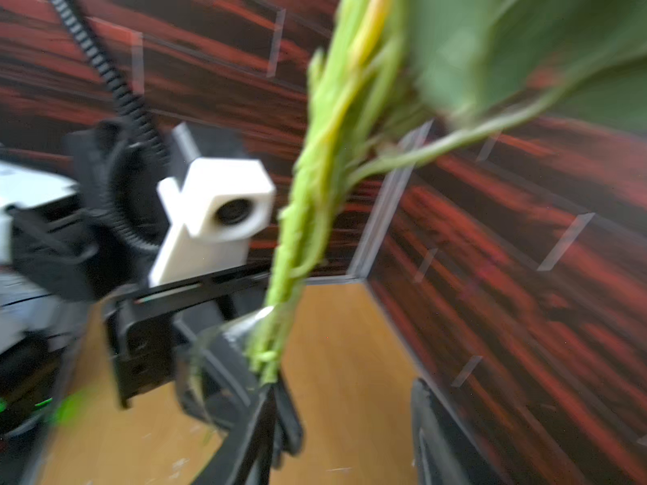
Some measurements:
How far is pixel x=584, y=262 from where the picture was taken?
Answer:
The depth at pixel x=584, y=262 is 0.421m.
Which is nearer to the camera, would you say: pixel x=612, y=297 or the stems at pixel x=301, y=218?
Answer:
In the depth comparison of pixel x=612, y=297 and the stems at pixel x=301, y=218, the closer one is the stems at pixel x=301, y=218.
Next, the distance between the stems at pixel x=301, y=218 and pixel x=456, y=338.
Answer:
The straight-line distance between the stems at pixel x=301, y=218 and pixel x=456, y=338 is 0.677m.
What's the camera depth reading for pixel x=596, y=266?
Answer:
From the viewpoint of this photo, pixel x=596, y=266 is 0.407m away.
Of pixel x=626, y=265 and pixel x=492, y=165, which has the smaller depth?
Answer:
In the comparison between pixel x=626, y=265 and pixel x=492, y=165, the closer to the camera is pixel x=626, y=265.
